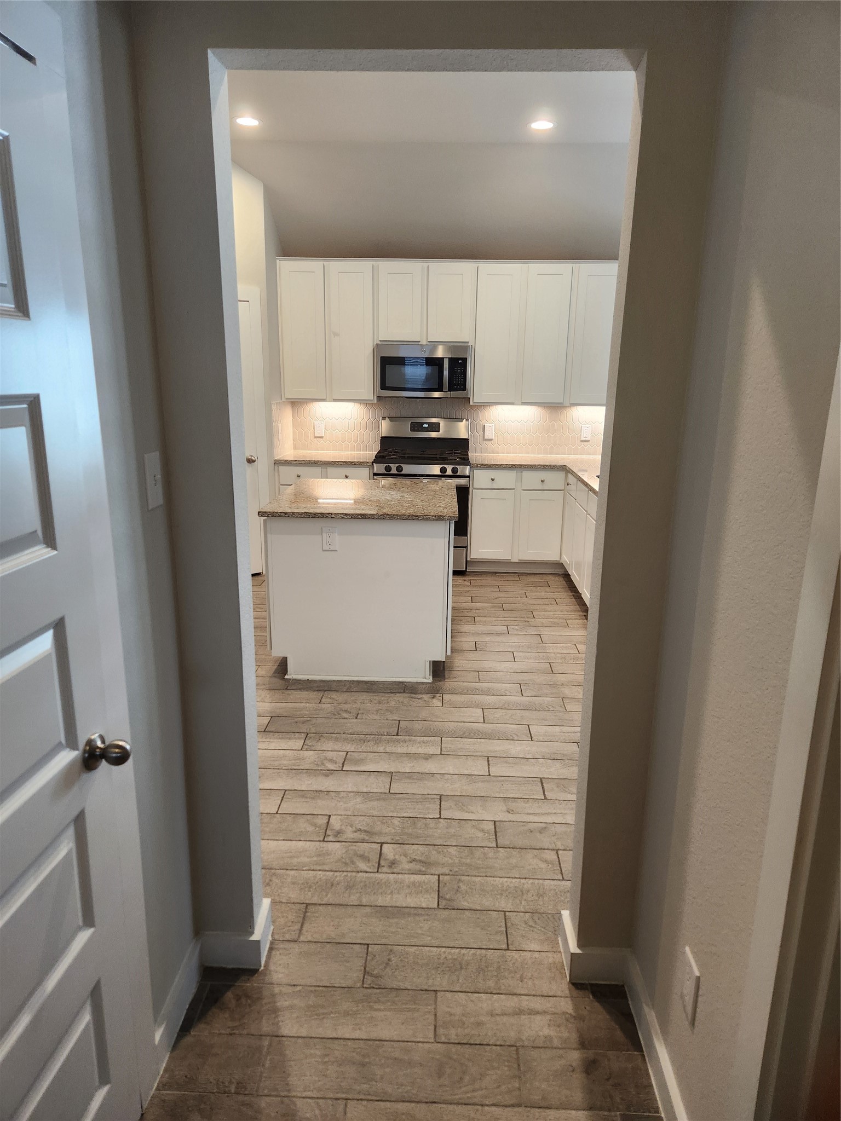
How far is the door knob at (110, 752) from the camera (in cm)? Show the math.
Endpoints: (82, 752), (131, 752)
Actual size ≈ 9.2 cm
Apparent size = 131 − 82 = 49 px
Focal length ≈ 740 px
Distance from the camera = focal length × actual size / apparent size = 740 × 9.2 / 49 = 138.9 cm
